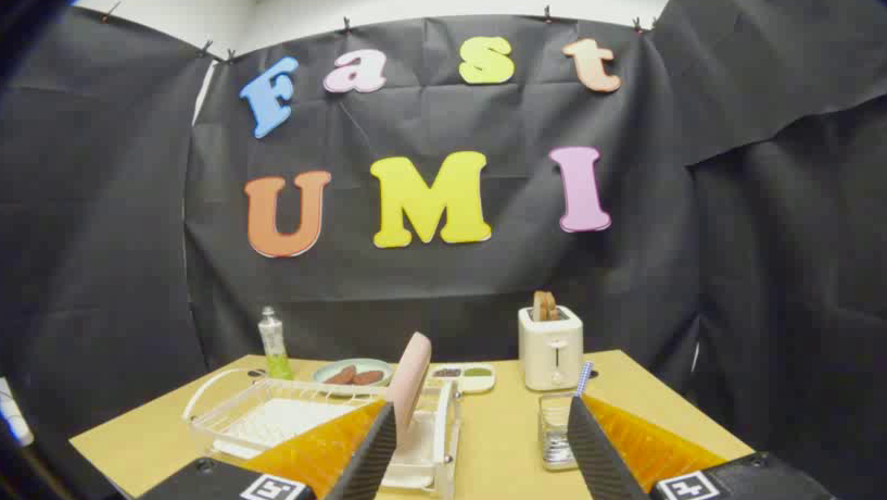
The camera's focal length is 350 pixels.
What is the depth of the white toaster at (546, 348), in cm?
72.2
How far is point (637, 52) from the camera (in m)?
1.018
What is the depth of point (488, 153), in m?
1.033
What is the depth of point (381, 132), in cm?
100.7
